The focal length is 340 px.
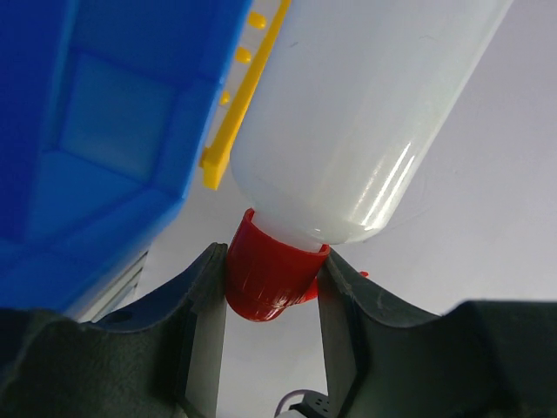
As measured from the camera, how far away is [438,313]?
567 mm

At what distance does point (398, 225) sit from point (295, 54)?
473mm

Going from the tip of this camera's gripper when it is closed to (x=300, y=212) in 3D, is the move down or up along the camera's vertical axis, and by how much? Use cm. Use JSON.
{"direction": "up", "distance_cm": 1.8}

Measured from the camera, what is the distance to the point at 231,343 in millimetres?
589

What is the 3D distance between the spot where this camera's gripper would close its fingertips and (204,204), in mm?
366

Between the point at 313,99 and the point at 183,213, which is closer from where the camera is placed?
the point at 313,99

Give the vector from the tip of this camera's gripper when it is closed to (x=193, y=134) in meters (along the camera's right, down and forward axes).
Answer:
(-0.038, -0.055, 0.017)

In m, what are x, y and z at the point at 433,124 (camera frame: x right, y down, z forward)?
(0.042, -0.023, 0.093)

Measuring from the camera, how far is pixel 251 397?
62.7 centimetres

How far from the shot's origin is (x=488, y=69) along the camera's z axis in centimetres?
44.9

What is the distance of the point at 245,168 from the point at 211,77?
0.274 feet

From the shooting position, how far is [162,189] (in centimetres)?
17.3

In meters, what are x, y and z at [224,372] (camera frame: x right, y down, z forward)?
(-0.099, 0.290, 0.611)

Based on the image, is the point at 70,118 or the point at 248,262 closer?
the point at 248,262

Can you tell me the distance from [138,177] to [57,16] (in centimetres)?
9.7

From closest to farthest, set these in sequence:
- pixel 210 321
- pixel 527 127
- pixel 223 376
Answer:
pixel 210 321 < pixel 527 127 < pixel 223 376

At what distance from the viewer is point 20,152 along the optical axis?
0.088m

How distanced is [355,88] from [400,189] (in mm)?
33

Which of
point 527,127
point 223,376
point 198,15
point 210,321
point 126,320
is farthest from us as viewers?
point 223,376

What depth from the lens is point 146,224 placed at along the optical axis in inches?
5.47

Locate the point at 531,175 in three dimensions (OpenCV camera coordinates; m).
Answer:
(0.367, -0.052, 0.492)

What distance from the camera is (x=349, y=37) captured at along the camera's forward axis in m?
0.083

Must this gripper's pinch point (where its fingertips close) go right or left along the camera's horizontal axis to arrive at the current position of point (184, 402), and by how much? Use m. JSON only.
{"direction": "left", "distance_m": 0.018}

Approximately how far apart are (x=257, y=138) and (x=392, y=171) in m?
0.038

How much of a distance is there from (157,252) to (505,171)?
0.532m

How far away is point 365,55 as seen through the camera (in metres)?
0.083

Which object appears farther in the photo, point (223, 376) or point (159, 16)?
point (223, 376)
